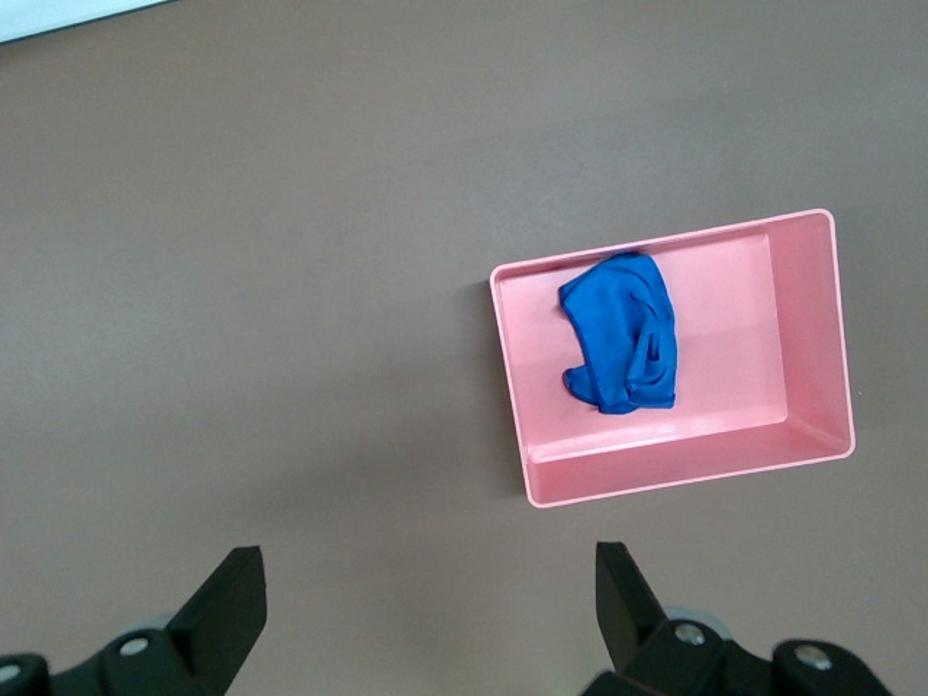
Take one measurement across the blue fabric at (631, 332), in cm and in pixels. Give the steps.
Actual size ≈ 10.0 cm
Opposite edges: (577, 336), (673, 330)
Size in pixels = √((673 - 577)² + (336 - 330)²) = 96 px
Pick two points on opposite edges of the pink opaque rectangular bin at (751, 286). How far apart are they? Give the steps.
Actual size ≈ 33.7 cm
Opposite edges: (509, 389), (843, 331)
Size in pixels = √((843 - 509)² + (389 - 331)²) = 339 px
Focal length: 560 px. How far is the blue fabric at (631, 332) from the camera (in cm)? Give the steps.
Depth = focal length · actual size / size in pixels = 560 · 10.0 / 96 = 58.3 cm
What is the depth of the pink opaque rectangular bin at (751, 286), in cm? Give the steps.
Depth = focal length · actual size / size in pixels = 560 · 33.7 / 339 = 55.7 cm
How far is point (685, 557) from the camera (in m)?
0.662
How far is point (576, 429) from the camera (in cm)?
64.4
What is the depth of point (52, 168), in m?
0.620
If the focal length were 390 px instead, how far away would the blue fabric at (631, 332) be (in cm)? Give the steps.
Depth = focal length · actual size / size in pixels = 390 · 10.0 / 96 = 40.6 cm
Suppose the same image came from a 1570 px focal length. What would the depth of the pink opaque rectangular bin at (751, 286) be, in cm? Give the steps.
Depth = focal length · actual size / size in pixels = 1570 · 33.7 / 339 = 156.1 cm
